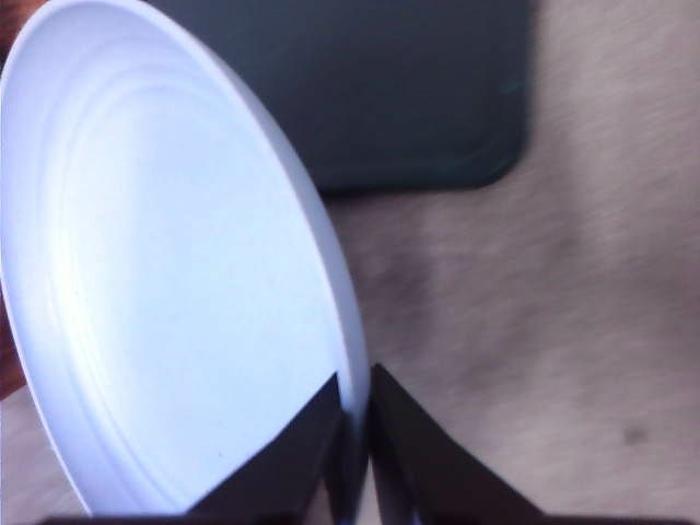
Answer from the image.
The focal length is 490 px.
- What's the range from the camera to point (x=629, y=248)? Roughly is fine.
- about 17cm
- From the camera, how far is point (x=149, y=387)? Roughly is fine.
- about 20cm
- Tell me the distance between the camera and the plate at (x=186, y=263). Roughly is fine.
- about 16cm
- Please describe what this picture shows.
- The picture shows a white plate held at an angle by dark gripper fingers above a blurred greyish-beige surface, with a dark, flat, round-cornered object behind it.
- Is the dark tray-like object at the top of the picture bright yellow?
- No, the object at the top is a dark greenish colour.
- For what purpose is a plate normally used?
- Serving or holding food.
